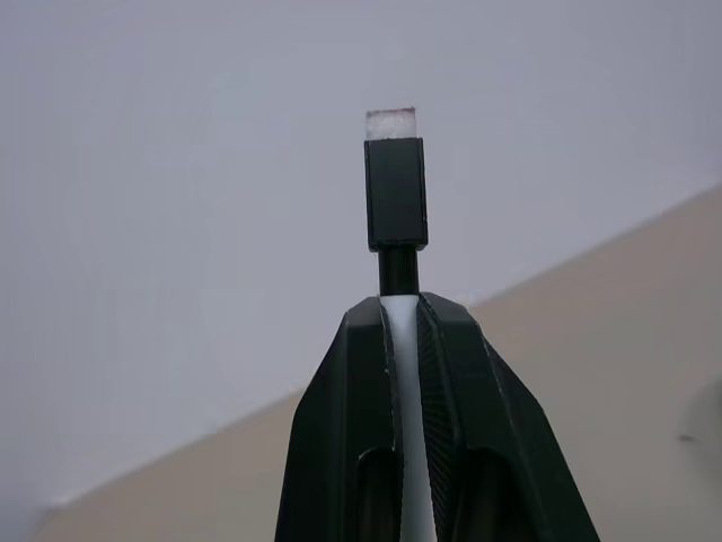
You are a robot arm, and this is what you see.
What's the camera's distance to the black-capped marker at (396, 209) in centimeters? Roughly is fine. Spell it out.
ten centimetres
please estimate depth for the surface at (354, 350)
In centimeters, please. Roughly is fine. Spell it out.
seven centimetres
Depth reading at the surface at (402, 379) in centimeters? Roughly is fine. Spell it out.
nine centimetres
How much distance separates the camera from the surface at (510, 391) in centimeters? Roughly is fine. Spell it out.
seven centimetres
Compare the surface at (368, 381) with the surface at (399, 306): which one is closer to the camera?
the surface at (368, 381)
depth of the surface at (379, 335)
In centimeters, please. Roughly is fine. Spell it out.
seven centimetres
